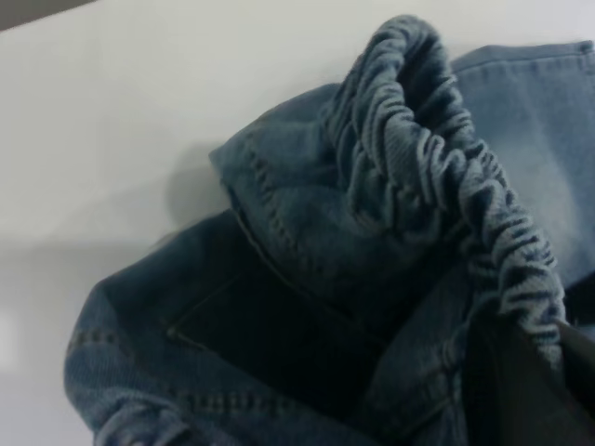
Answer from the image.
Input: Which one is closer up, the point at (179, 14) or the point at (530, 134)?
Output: point at (179, 14)
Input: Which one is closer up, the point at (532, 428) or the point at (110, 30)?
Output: point at (532, 428)
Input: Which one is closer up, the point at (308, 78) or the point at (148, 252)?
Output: point at (148, 252)
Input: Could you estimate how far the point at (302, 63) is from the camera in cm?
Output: 36.2
